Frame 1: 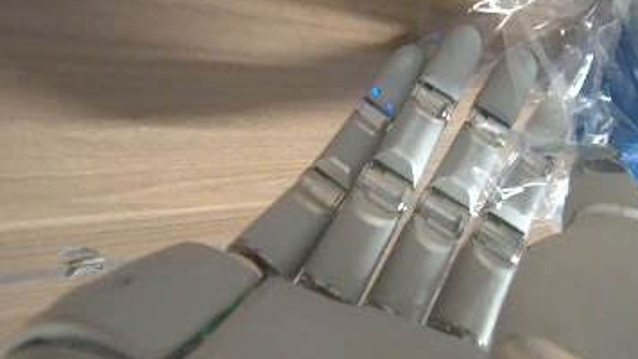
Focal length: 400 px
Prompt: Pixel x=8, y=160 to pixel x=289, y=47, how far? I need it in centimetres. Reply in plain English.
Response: Measured in 3D, the distance from pixel x=8, y=160 to pixel x=289, y=47 is 9.9 centimeters.

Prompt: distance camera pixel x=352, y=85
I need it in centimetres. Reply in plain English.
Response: From the viewpoint of this photo, pixel x=352, y=85 is 13.9 centimeters away.

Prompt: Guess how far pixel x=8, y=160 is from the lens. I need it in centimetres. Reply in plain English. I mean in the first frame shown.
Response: Pixel x=8, y=160 sits 15.4 centimeters from the camera.

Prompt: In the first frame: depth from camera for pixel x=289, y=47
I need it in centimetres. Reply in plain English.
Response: The distance from the camera to pixel x=289, y=47 is 12.3 centimeters.

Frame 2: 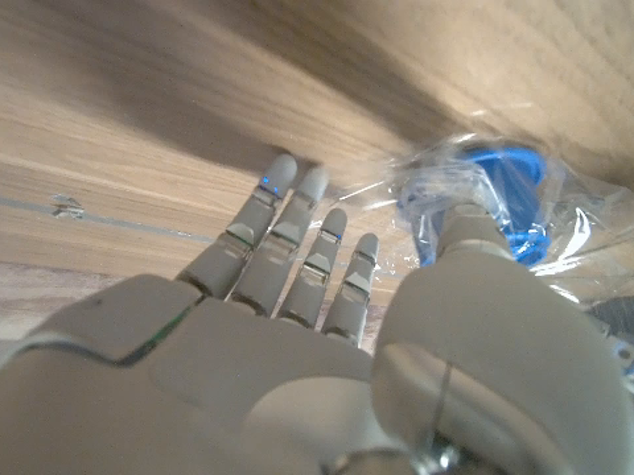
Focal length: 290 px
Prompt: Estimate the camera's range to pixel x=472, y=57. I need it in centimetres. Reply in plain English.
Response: The depth at pixel x=472, y=57 is 8.7 centimeters.

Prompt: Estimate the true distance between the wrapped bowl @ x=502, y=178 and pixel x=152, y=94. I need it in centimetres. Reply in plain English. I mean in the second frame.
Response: The 3D distance between the wrapped bowl @ x=502, y=178 and pixel x=152, y=94 comes to 13.9 centimeters.

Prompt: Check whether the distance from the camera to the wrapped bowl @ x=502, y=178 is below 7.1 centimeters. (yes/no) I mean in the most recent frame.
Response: no

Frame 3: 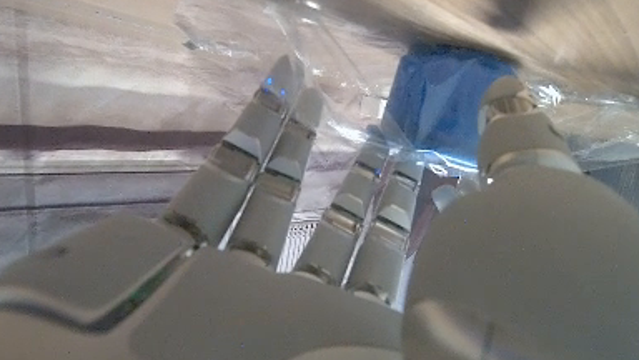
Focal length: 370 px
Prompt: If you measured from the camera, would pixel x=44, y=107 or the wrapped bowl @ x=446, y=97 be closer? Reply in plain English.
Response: Measured from the camera, the closer of pixel x=44, y=107 and the wrapped bowl @ x=446, y=97 is the wrapped bowl @ x=446, y=97.

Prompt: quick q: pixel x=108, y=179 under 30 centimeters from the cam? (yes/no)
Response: no

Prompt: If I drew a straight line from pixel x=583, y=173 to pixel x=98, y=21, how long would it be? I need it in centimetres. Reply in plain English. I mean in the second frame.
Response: Going straight from pixel x=583, y=173 to pixel x=98, y=21 covers 18.6 centimeters.

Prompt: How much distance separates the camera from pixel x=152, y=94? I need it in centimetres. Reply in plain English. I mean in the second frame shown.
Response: The range from the camera to pixel x=152, y=94 is 10.1 centimeters.

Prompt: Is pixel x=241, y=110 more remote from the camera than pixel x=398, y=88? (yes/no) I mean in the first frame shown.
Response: yes

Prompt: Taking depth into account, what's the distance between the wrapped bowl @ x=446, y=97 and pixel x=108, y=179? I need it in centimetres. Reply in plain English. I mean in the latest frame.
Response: The direct distance between the wrapped bowl @ x=446, y=97 and pixel x=108, y=179 works out to 62.9 centimeters.

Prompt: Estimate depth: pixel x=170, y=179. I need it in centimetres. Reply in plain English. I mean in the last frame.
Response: Pixel x=170, y=179 has a depth from the camera of 68.2 centimeters.

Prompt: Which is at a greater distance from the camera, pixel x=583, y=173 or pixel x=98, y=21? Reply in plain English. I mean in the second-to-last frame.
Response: Of pixel x=583, y=173 and pixel x=98, y=21, the one farther from the camera is pixel x=583, y=173.

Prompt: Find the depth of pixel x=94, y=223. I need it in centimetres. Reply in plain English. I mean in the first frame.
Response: The camera sees pixel x=94, y=223 at a depth of 20.7 centimeters.

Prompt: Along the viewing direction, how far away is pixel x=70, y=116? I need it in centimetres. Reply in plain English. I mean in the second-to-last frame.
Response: In camera coordinates, pixel x=70, y=116 has a depth of 11.1 centimeters.

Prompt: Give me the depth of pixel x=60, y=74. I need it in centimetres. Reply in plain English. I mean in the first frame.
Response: Along the camera's viewing axis, pixel x=60, y=74 is 12.3 centimeters out.

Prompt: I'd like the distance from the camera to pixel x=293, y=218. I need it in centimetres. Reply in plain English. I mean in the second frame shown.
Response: Looking through the camera, pixel x=293, y=218 is about 11.4 centimeters away.

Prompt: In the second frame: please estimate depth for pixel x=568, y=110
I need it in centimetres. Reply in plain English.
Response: Seen from the camera, pixel x=568, y=110 lies at a depth of 10.3 centimeters.

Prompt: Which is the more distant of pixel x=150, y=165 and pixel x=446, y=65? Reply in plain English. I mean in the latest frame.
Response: Comparing pixel x=446, y=65 and pixel x=150, y=165, the more distant object is pixel x=150, y=165.

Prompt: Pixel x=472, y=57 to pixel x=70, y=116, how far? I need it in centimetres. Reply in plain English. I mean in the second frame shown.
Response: In the real scene, pixel x=472, y=57 and pixel x=70, y=116 are separated by 14.0 centimeters, point to point.

